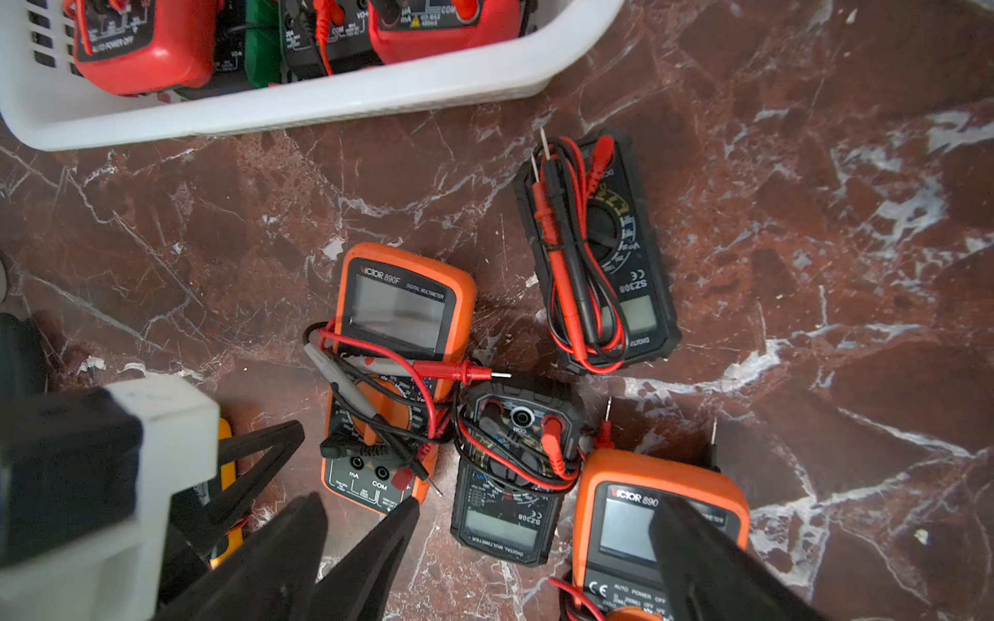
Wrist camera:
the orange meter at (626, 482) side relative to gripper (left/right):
right
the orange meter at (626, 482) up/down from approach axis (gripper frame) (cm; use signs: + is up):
-6.9
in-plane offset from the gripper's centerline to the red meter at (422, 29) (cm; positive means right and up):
-3.2, 12.7
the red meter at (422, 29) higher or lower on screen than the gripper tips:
higher
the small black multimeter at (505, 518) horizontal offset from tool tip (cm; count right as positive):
1.1
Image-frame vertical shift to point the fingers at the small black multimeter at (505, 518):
down
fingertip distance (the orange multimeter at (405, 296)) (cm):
13.1
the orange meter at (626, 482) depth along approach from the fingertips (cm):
6.5
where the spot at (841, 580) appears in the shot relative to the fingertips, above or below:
below
